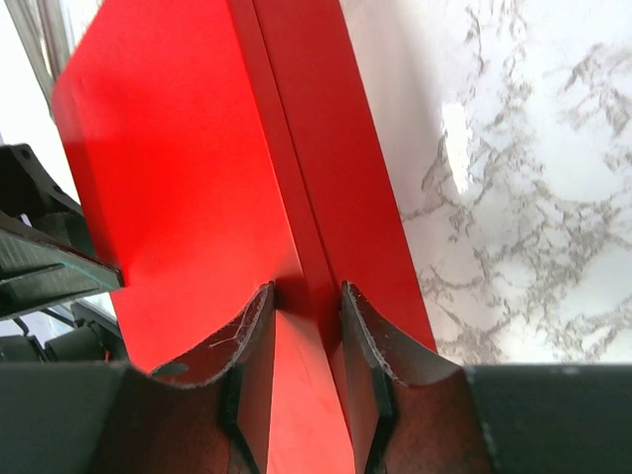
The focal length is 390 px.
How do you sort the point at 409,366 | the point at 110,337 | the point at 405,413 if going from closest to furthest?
the point at 405,413
the point at 409,366
the point at 110,337

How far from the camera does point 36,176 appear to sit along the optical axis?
277 mm

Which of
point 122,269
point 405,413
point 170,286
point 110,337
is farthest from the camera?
point 110,337

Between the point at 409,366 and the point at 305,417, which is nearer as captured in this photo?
the point at 409,366

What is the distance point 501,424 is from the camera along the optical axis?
3.1 cm

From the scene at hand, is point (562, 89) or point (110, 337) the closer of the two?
point (562, 89)

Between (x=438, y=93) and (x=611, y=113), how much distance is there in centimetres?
6.0

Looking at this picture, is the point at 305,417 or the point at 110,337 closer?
the point at 305,417

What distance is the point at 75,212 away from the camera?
28.4 centimetres

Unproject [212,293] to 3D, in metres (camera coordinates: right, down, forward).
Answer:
(-0.048, 0.026, 0.179)

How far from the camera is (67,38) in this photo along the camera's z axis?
0.365 metres

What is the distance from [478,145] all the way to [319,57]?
7.2cm

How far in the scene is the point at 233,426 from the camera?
0.060m

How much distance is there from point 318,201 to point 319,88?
0.045 metres

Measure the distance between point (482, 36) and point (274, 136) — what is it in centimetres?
8.7

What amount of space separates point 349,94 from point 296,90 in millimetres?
32

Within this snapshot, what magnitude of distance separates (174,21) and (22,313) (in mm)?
211

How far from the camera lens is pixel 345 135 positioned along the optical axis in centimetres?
15.7

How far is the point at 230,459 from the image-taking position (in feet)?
0.218

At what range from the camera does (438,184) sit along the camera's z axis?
0.170 meters

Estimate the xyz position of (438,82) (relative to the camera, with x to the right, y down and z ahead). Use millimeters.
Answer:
(50, -63, 158)

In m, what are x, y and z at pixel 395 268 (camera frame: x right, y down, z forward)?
(0.035, 0.014, 0.172)

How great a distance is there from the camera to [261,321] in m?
0.104
